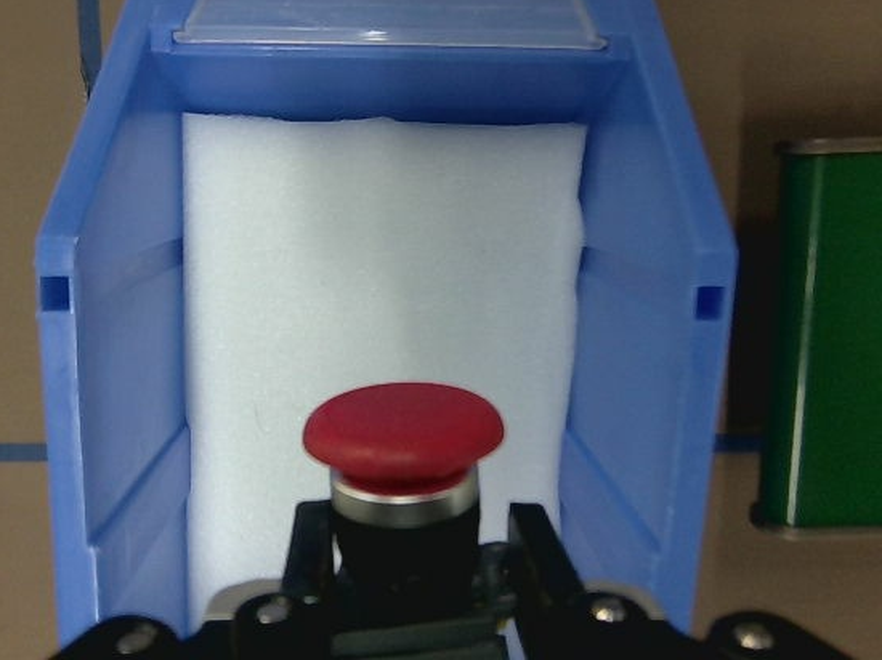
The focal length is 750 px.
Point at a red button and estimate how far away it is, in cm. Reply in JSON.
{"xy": [395, 436], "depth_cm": 15.0}
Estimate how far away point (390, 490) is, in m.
0.144
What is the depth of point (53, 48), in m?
0.338
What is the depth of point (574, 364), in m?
0.320
